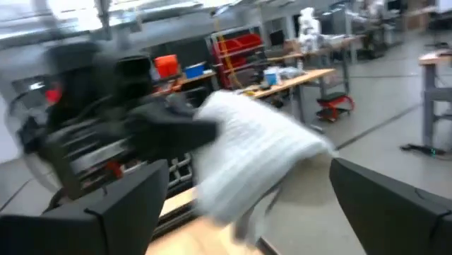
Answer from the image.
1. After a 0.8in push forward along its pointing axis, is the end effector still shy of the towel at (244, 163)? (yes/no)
yes
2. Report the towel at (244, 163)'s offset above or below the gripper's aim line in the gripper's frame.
0.9in down
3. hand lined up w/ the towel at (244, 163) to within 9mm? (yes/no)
no
